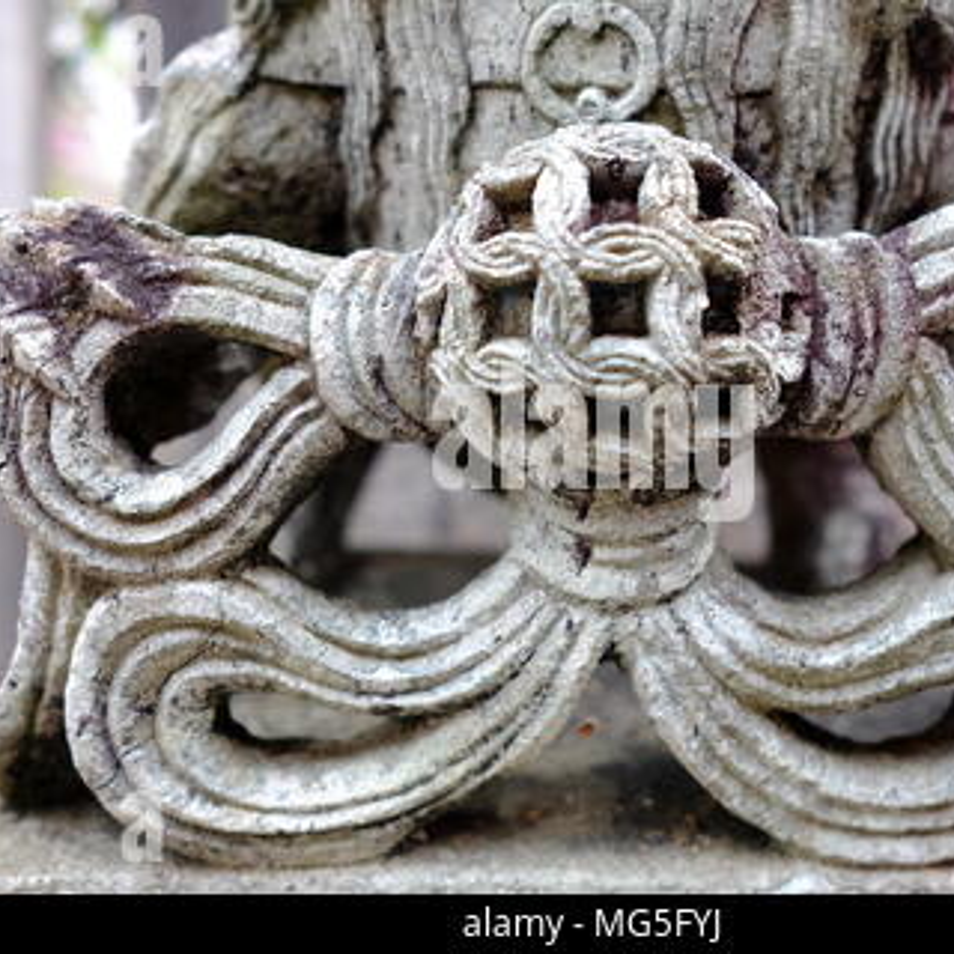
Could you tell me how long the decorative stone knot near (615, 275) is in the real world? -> Approximately 121 mm.
